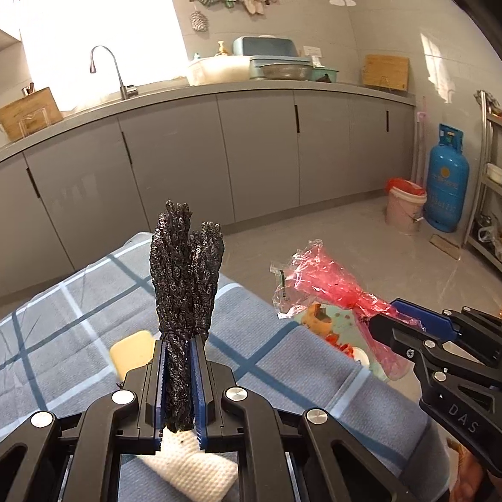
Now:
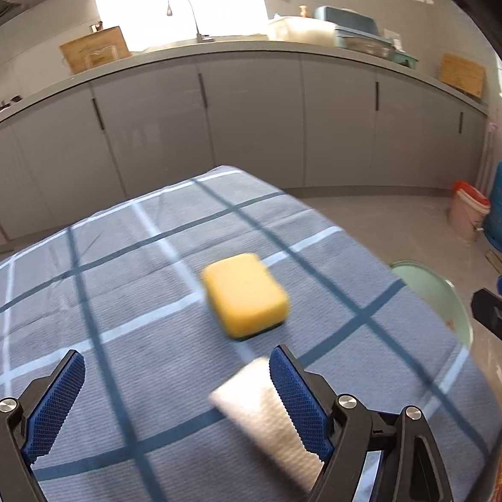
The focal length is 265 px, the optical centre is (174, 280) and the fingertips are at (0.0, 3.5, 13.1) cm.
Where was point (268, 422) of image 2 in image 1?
[160, 458]
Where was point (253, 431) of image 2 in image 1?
[154, 465]
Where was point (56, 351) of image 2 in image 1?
[17, 420]
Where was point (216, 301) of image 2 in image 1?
[120, 372]
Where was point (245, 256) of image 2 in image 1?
[143, 332]
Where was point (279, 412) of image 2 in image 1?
[167, 450]
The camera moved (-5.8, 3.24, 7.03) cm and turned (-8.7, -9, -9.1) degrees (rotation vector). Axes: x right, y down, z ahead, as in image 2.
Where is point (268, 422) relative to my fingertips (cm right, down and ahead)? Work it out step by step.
Same point in image 1: (160, 458)
Lens distortion: too large to triangulate
Depth by eye ~ 13.6 cm
Right of the camera ~ 5.7 cm
Down from the camera ~ 8.6 cm
From the fingertips = (right, down, depth) - fingertips = (5.7, 8.6, 13.6) - (0.0, 3.5, 13.1) = (5.7, 5.1, 0.5) cm
Is that point where the fingertips would close? no
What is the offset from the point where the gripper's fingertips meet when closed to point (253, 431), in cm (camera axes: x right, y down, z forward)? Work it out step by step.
Same point in image 1: (154, 465)
Lens distortion: too large to triangulate
Depth by eye ~ 13.8 cm
Right of the camera ~ 4.9 cm
Down from the camera ~ 9.3 cm
From the fingertips = (right, down, depth) - fingertips = (4.9, 9.3, 13.8) - (0.0, 3.5, 13.1) = (4.9, 5.8, 0.7) cm
Is that point where the fingertips would close? no
